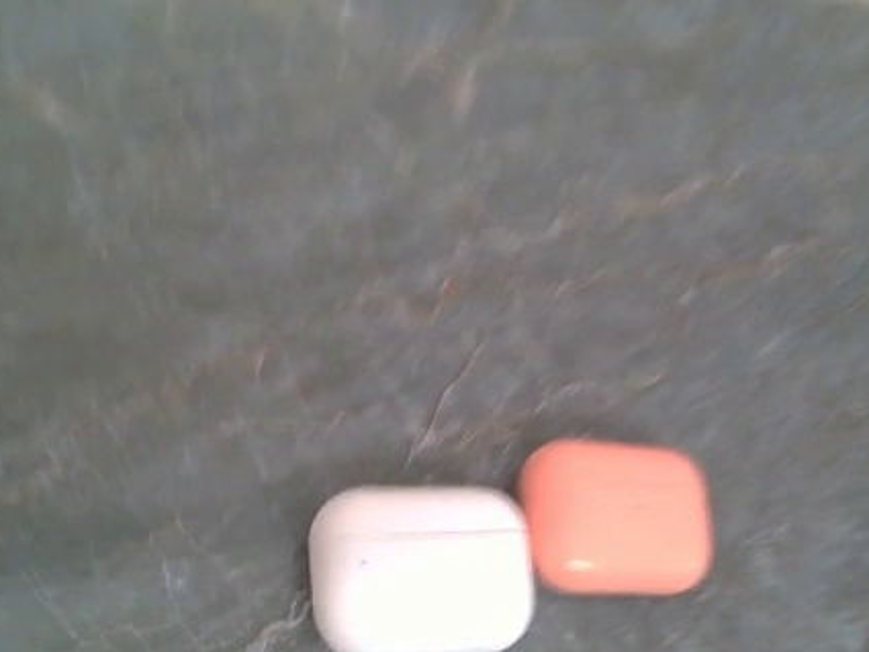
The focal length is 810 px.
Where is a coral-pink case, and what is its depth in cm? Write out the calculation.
Pixel: (616, 516)
Edges: (613, 592), (617, 441)
Size in pixels = √((617 - 613)² + (592 - 441)²) = 151 px
True size ≈ 4.4 cm
Distance = focal length · true size / size in pixels = 810 · 4.4 / 151 = 23.6 cm
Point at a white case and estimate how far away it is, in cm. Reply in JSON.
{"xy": [420, 573], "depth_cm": 20.3}
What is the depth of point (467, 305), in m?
0.260
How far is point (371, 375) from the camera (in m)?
0.239
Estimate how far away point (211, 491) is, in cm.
21.1
